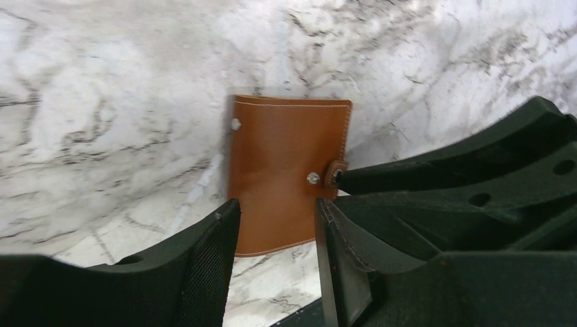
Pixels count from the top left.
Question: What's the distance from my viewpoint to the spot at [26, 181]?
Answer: approximately 5.2 in

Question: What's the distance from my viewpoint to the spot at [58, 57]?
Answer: approximately 4.8 in

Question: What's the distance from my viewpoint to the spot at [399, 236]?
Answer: approximately 6.8 in

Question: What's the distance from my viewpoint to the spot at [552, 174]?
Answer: approximately 4.8 in

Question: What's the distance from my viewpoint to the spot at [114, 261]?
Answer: approximately 6.6 in

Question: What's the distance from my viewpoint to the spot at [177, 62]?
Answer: approximately 5.7 in

